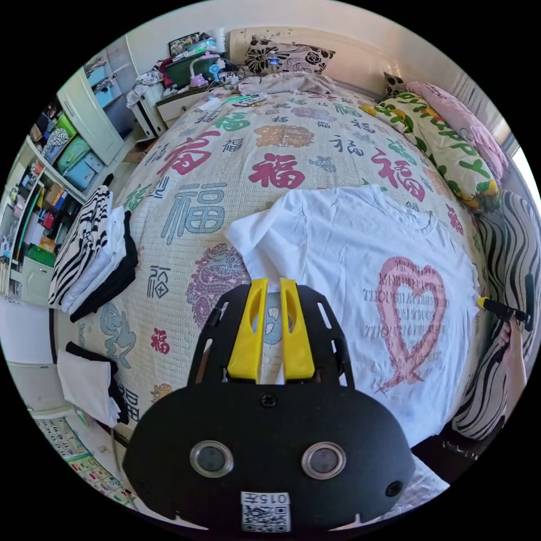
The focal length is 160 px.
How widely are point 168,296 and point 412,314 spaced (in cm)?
51.4

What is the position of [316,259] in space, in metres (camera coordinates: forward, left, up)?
(0.290, -0.081, 0.032)

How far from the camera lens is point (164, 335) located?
25.7cm

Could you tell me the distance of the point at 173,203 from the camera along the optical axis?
0.319 meters

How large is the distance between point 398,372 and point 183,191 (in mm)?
652

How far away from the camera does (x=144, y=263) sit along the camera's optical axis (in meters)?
0.286

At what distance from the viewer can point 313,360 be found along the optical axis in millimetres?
65

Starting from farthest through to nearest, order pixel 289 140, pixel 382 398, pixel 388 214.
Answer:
1. pixel 289 140
2. pixel 388 214
3. pixel 382 398

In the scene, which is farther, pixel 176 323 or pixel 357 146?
pixel 357 146

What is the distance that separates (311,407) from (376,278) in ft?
1.006

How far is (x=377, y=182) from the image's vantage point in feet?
1.117

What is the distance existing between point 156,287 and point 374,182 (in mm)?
594

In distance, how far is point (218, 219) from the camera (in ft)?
1.034

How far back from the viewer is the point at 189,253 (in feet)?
0.965

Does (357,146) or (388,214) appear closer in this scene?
(388,214)

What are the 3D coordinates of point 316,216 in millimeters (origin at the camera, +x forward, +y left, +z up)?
(311, -89, 127)

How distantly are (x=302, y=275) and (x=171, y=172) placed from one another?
1.460 feet

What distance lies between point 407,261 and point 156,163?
83.1cm

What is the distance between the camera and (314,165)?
0.351 m

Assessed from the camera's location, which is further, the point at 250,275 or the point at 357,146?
the point at 357,146

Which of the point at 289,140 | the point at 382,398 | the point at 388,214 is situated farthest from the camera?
the point at 289,140

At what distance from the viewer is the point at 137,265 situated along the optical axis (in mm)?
286

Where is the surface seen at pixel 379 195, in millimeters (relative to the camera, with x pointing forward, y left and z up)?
(326, -275, 212)
